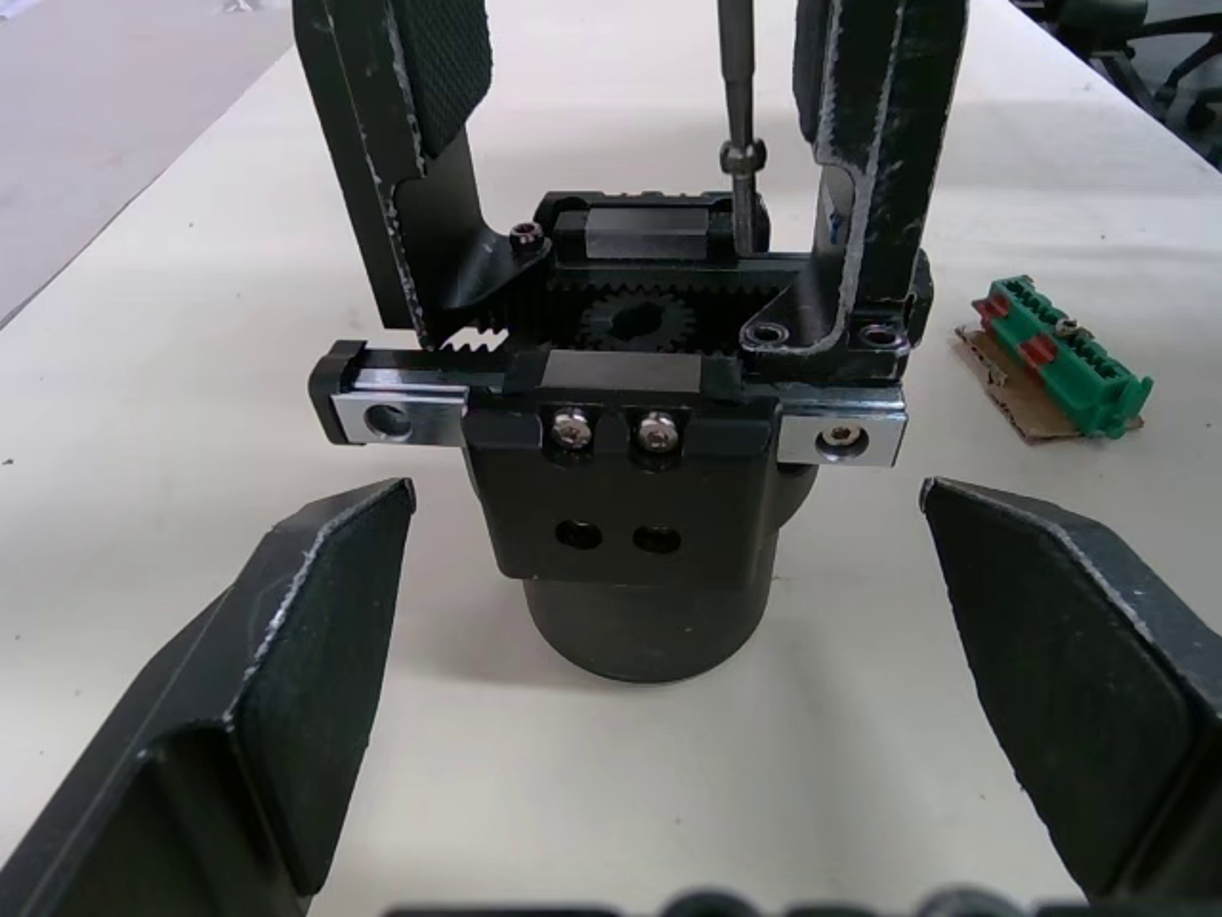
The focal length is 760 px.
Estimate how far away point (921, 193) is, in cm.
7.7
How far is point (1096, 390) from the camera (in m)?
0.160
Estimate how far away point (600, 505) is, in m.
0.091
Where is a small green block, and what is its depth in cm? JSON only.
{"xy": [1062, 354], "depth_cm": 16.9}
